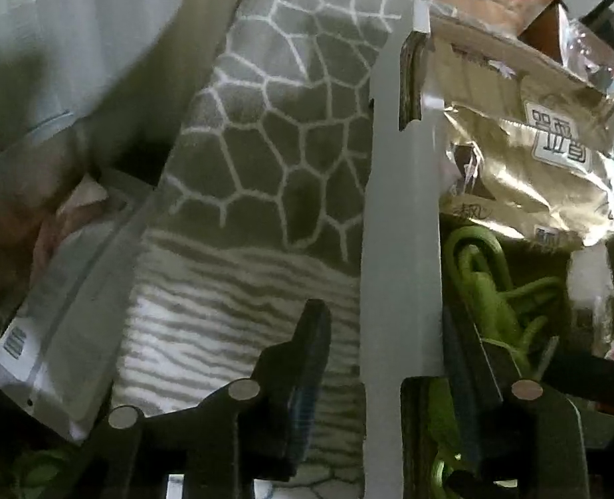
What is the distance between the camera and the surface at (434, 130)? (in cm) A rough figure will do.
The depth is 15cm.

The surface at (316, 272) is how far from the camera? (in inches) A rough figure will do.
Approximately 7in.

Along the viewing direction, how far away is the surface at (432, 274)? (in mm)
122mm or so.

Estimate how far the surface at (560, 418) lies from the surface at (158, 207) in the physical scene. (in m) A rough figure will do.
About 0.17m, straight-line.

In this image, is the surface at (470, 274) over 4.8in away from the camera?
Yep

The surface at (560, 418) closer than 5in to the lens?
Yep

